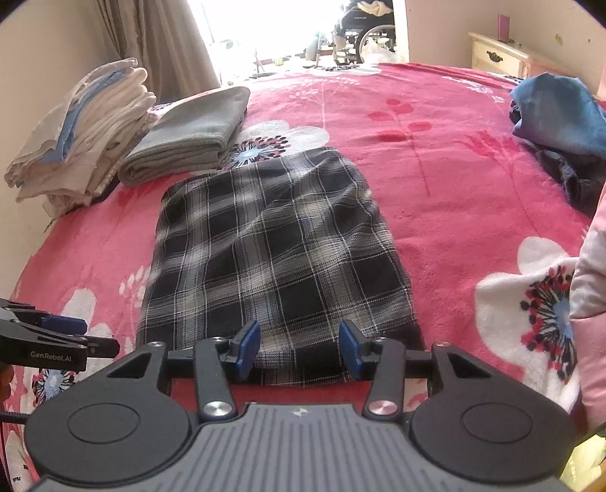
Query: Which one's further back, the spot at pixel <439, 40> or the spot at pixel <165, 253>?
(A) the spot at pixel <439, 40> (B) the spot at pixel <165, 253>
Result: A
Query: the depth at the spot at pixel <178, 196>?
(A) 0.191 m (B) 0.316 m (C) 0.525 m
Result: B
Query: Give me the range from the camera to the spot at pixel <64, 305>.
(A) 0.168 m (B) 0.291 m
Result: B
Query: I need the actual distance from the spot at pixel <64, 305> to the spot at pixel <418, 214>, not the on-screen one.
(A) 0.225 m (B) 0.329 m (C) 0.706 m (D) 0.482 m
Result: D
